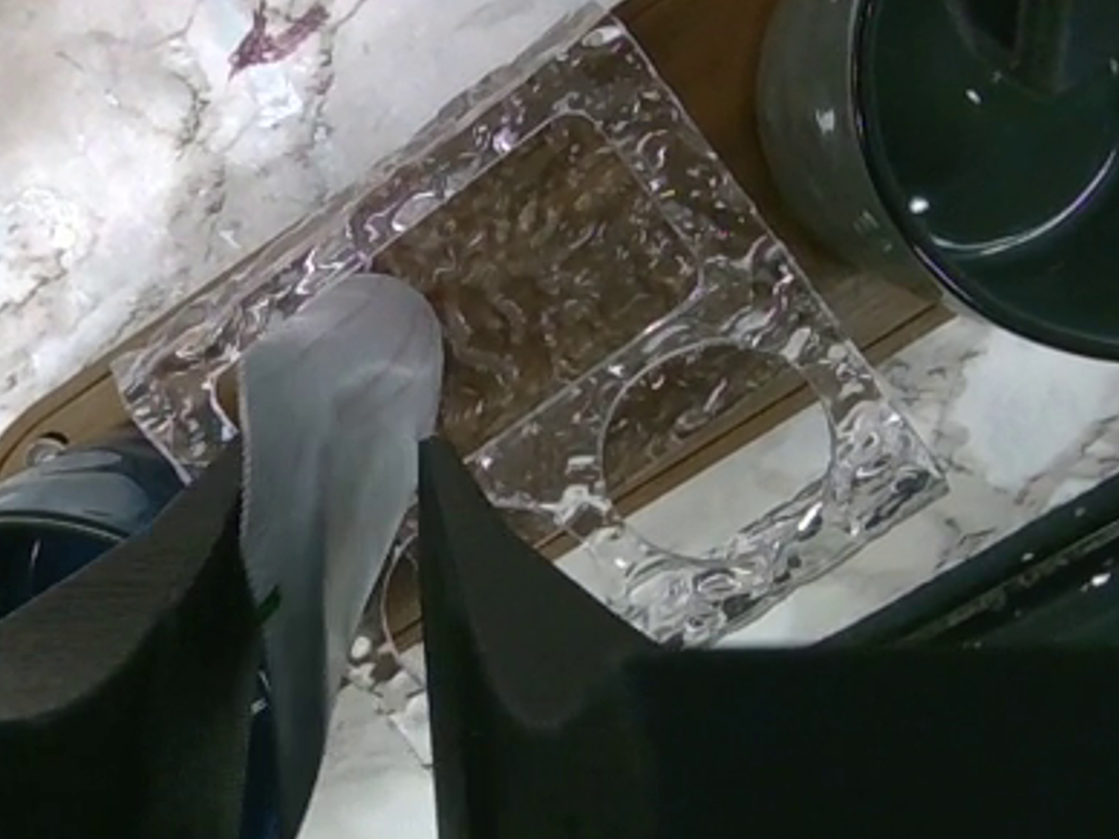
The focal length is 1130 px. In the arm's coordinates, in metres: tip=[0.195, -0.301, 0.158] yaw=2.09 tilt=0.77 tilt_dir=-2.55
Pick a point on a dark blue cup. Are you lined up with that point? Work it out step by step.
Dark blue cup: pixel (85, 494)
Where the gripper would land if lowered straight down: (405, 331)
Error right in the image ≈ -0.051 m
Error up in the image ≈ -0.017 m
Image right, in the arm's axes = (cos(yaw), sin(yaw)) = (cos(2.09), sin(2.09)) = (-0.496, 0.868)
Image up, in the arm's axes = (-sin(yaw), cos(yaw)) = (-0.868, -0.496)
Move = error right * image right + error up * image up = -0.051 * (-0.496, 0.868) + (-0.017) * (-0.868, -0.496) = (0.040, -0.036) m
Goal = tip + move = (0.195, -0.301) + (0.040, -0.036) = (0.235, -0.337) m
Distance to move = sqrt(0.040^2 + (-0.036)^2) = 0.054 m
Lined up (within 0.02 m)? 0.054 >= 0.02, so no
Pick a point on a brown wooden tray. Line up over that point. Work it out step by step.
Brown wooden tray: pixel (693, 18)
Where the gripper would land if lowered straight down: (405, 331)
Error right in the image ≈ 0.066 m
Error up in the image ≈ 0.074 m
Image right, in the arm's axes = (cos(yaw), sin(yaw)) = (cos(2.09), sin(2.09)) = (-0.496, 0.868)
Image up, in the arm's axes = (-sin(yaw), cos(yaw)) = (-0.868, -0.496)
Move = error right * image right + error up * image up = 0.066 * (-0.496, 0.868) + 0.074 * (-0.868, -0.496) = (-0.097, 0.021) m
Goal = tip + move = (0.195, -0.301) + (-0.097, 0.021) = (0.098, -0.280) m
Distance to move = sqrt((-0.097)^2 + 0.021^2) = 0.099 m
Lined up before moving (within 0.02 m)? 0.099 >= 0.02, so no
